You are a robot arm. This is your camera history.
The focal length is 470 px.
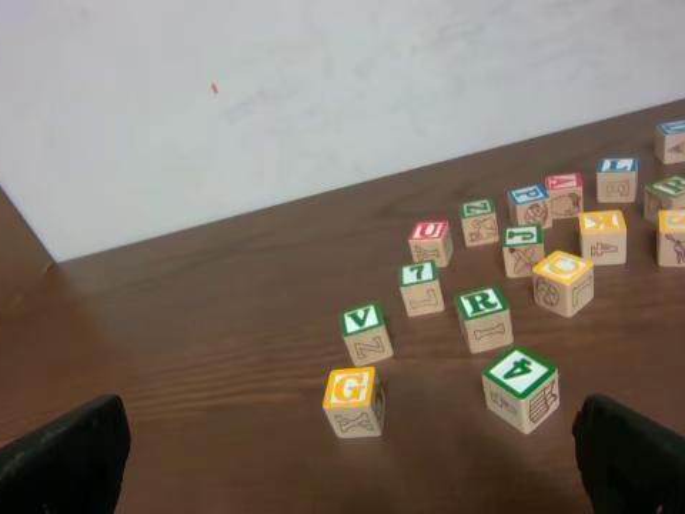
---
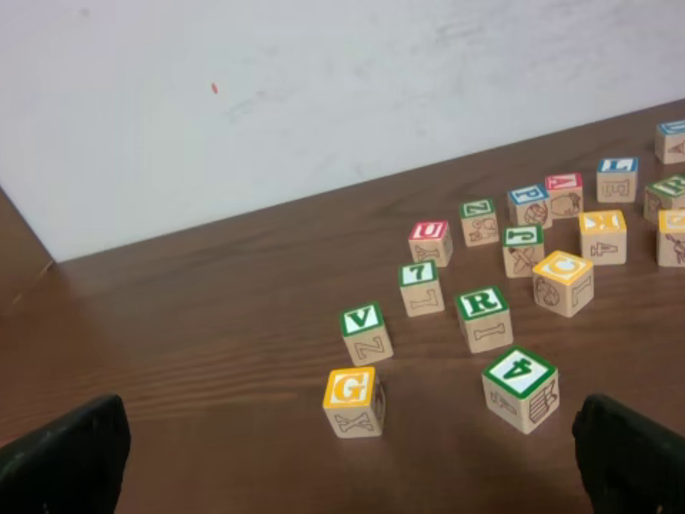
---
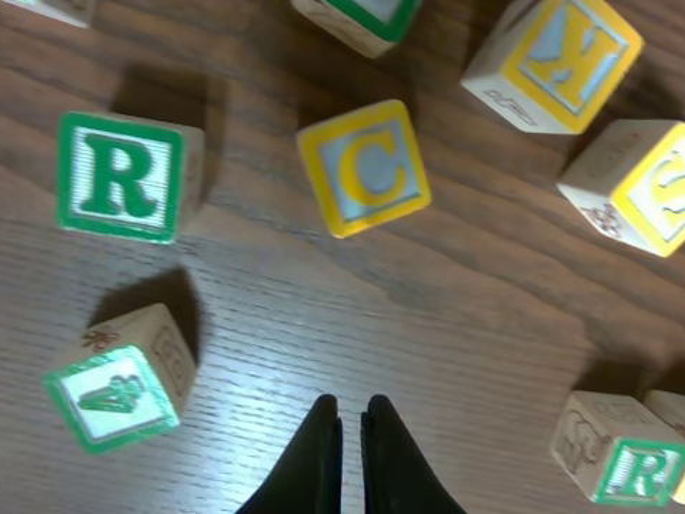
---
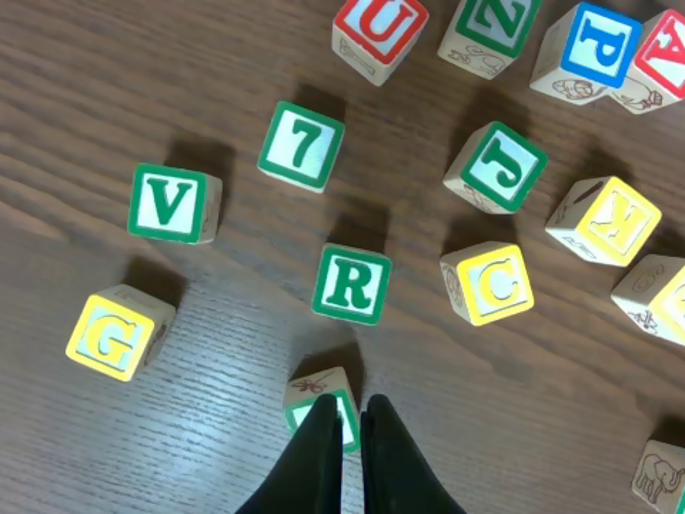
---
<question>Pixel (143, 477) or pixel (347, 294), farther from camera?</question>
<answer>pixel (143, 477)</answer>
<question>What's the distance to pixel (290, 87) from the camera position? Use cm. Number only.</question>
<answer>22.0</answer>
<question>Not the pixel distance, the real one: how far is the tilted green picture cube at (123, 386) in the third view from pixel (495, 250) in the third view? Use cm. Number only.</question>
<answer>12.9</answer>
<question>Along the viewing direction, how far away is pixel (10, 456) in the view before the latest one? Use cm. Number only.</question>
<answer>16.9</answer>
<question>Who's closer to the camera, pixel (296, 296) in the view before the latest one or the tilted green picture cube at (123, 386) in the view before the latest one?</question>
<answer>tilted green picture cube at (123, 386) in the view before the latest one</answer>
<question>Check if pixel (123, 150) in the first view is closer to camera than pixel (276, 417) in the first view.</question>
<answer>No.</answer>
